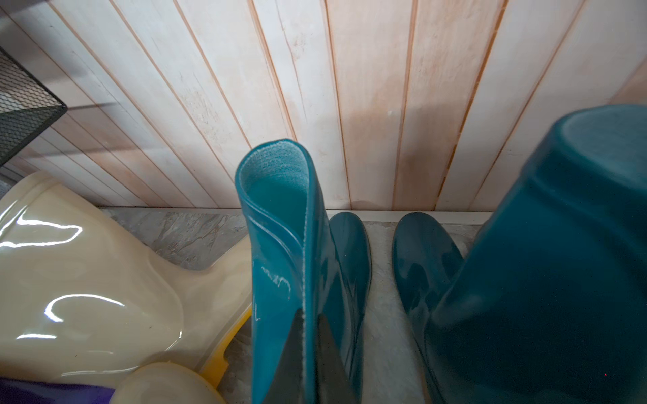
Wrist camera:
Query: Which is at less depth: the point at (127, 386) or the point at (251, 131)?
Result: The point at (127, 386)
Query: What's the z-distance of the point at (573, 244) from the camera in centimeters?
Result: 7.5 cm
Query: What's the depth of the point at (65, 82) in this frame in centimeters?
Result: 33.0 cm
